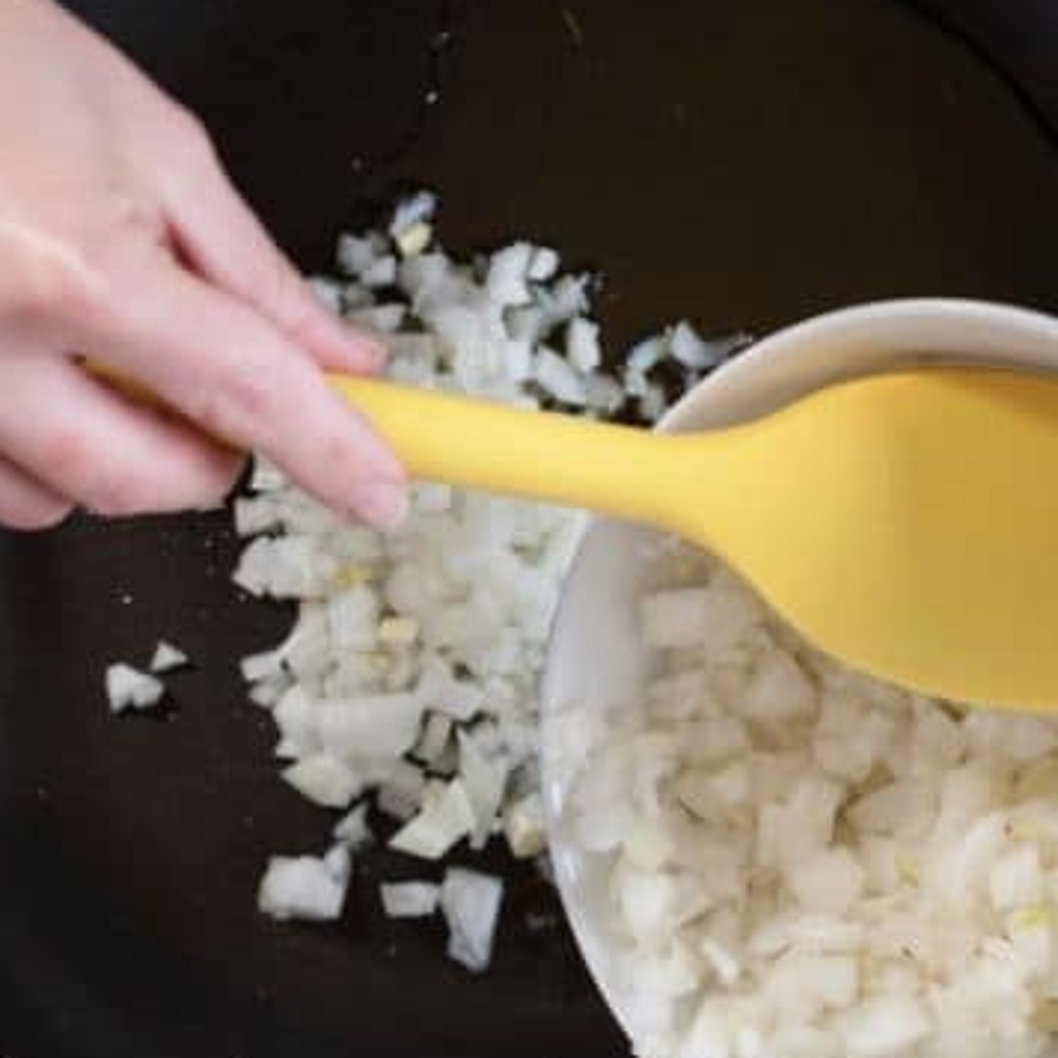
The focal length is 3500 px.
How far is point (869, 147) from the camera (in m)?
0.802
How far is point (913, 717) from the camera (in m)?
0.709
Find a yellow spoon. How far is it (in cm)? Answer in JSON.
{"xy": [913, 518], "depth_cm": 67.5}
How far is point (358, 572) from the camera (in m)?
0.796
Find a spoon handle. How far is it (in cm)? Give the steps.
Pixel: (533, 450)
Edge pixels: (331, 381), (693, 485)
Size in the image = sqrt((693 - 331)**2 + (485 - 381)**2) = 377 px
Physical size ~ 7.1 cm
Depth = focal length * physical size / size in the image = 3500 * 7.1 / 377 = 65.9 cm
